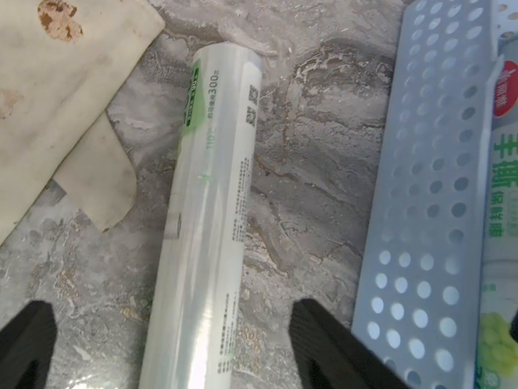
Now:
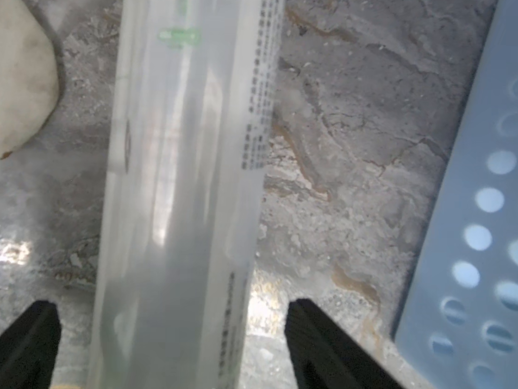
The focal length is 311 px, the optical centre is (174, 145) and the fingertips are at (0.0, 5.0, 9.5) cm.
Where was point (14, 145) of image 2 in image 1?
[111, 225]
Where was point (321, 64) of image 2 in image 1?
[278, 192]
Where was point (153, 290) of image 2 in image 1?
[188, 300]
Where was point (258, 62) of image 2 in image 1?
[239, 191]
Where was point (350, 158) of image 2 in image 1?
[299, 251]
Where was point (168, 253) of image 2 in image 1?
[196, 278]
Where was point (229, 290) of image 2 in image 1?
[226, 303]
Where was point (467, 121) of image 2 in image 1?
[371, 232]
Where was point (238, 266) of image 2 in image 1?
[231, 291]
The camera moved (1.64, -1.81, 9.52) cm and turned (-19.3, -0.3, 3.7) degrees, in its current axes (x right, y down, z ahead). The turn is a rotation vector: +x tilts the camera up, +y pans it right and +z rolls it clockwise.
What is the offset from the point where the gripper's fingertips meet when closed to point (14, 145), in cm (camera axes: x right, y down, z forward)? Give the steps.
Same point in image 1: (111, 225)
Lens distortion: small
Corrected for the turn = (111, 225) rotated by (19.3, 0.3, -3.7) degrees = (116, 122)
Disparity in x = 116 - 14 = 102 px
Pixels from centre = 116 - 174 = -58 px
Depth = (focal length * move right - pixels from centre * move ahead) / disparity = (311 * 1.64 - (-58) * 9.52) / 102 = (510.04 - (-552.16)) / 102 = 1062.2 / 102 = 10.4 cm
Right of the camera = (x - centre x) * depth / focal length = (14 - 174) * 10.4 / 311 = -5.4 cm
Down from the camera = (y - centre y) * depth / focal length = (145 - 145) * 10.4 / 311 = 0.0 cm
Offset = (right, down, depth) - fingertips = (-5.4, 0.0, 10.4) - (0.0, 5.0, 9.5) = (-5.4, -5.0, 0.9) cm
Would the fingertips close on that exact spot? no
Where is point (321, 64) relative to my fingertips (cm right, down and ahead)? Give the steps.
Same point in image 1: (278, 192)
Lens distortion: small
Corrected for the turn = (278, 192) rotated by (19.3, 0.3, -3.7) degrees = (280, 79)
Disparity in x = 280 - 321 = -41 px
Pixels from centre = 280 - 174 = 106 px
Depth = (focal length * move right - pixels from centre * move ahead) / disparity = (311 * 1.64 - 106 * 9.52) / (-41) = (510.04 - 1009.12) / (-41) = -499.08 / (-41) = 12.2 cm
Right of the camera ≈ 5.8 cm
Down from the camera ≈ -3.0 cm
Offset = (right, down, depth) - fingertips = (5.8, -3.0, 12.2) - (0.0, 5.0, 9.5) = (5.8, -8.0, 2.7) cm
Would the fingertips close on that exact spot? no
